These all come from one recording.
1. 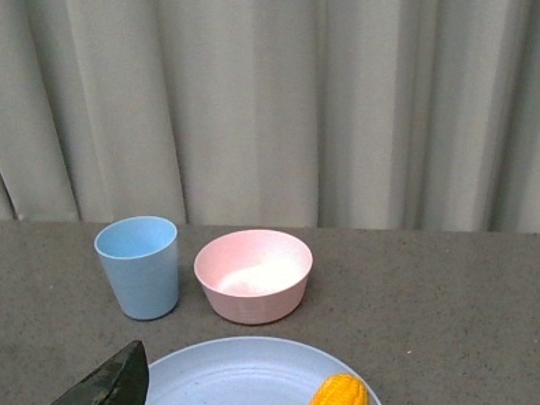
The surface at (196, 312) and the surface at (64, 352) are 12.8 cm apart.
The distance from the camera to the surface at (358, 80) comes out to 62.2 cm.
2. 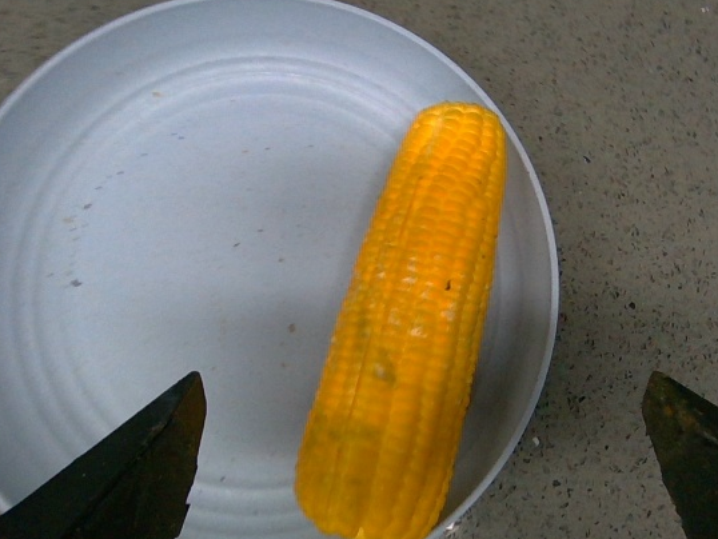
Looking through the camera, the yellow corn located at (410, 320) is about 16.6 cm away.
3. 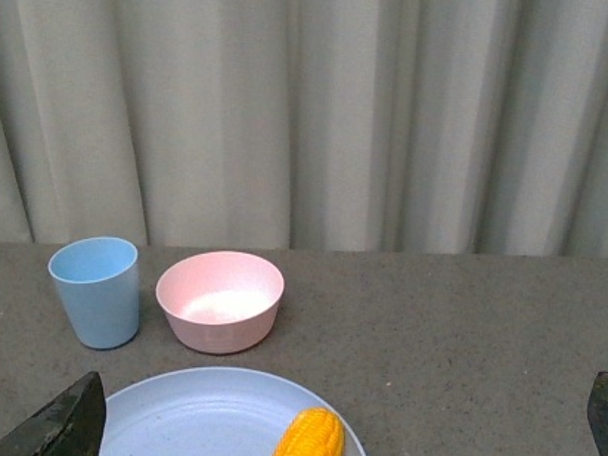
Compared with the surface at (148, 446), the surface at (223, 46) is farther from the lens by 15.4 cm.
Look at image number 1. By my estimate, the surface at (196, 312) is 56.5 cm from the camera.
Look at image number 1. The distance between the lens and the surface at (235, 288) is 59.4 cm.
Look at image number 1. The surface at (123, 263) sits 50.5 cm from the camera.
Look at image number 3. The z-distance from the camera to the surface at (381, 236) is 72.2 cm.
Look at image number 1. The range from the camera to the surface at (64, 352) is 52.3 cm.
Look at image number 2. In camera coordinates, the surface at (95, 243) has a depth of 21.3 cm.
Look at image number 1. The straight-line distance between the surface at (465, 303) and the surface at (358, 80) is 27.5 cm.
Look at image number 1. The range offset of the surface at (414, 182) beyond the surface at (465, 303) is 14.5 cm.
